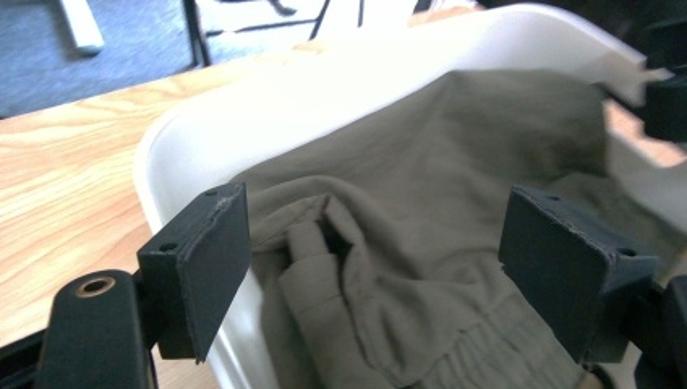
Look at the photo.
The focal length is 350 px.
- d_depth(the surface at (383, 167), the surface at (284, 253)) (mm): 52
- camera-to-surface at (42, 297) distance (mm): 183
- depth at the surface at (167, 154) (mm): 141
